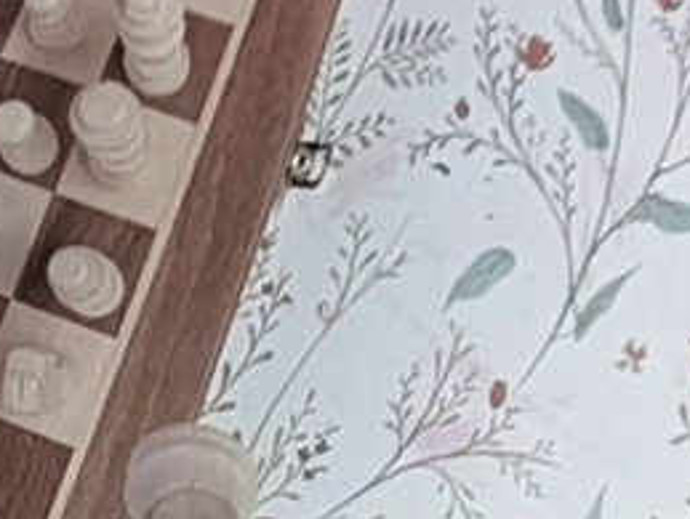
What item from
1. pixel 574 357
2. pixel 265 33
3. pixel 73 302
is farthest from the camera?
pixel 574 357

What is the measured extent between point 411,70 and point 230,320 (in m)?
0.098

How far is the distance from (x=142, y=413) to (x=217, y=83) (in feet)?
0.297

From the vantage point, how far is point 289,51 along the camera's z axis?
0.806ft

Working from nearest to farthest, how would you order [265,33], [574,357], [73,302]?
1. [73,302]
2. [265,33]
3. [574,357]

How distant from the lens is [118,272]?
230 mm

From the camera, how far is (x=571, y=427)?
268 millimetres

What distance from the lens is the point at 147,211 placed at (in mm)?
235

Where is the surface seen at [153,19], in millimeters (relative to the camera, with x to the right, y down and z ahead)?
(-47, -60, 217)

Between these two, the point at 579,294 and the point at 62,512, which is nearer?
the point at 62,512

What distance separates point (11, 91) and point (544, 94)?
162 millimetres

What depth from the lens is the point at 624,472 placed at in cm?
26.8

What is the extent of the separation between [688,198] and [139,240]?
0.568ft

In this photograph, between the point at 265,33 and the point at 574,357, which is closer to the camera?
the point at 265,33

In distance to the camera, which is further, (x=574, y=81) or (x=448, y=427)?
(x=574, y=81)

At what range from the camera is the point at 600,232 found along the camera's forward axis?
10.91 inches

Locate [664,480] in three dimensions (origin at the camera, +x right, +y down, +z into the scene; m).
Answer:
(0.100, 0.070, 0.269)

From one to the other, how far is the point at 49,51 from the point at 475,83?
13.0cm

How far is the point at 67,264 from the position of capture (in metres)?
0.216

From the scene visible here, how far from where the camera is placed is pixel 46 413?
0.224 meters

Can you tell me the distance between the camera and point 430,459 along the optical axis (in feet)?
0.855

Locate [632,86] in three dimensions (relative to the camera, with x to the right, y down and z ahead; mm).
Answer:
(95, -53, 286)

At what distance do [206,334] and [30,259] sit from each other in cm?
5.0
